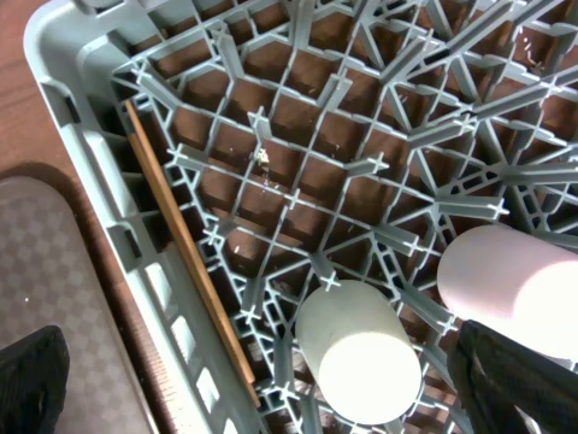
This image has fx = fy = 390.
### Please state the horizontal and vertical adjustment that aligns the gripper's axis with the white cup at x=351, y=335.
55 millimeters to the right, then 83 millimeters down.

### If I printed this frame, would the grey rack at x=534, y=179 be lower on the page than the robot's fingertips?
No.

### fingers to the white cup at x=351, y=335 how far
142 millimeters.

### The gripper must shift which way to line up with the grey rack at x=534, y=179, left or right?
Right.

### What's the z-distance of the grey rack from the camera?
271 millimeters.

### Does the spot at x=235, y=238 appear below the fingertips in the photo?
No.

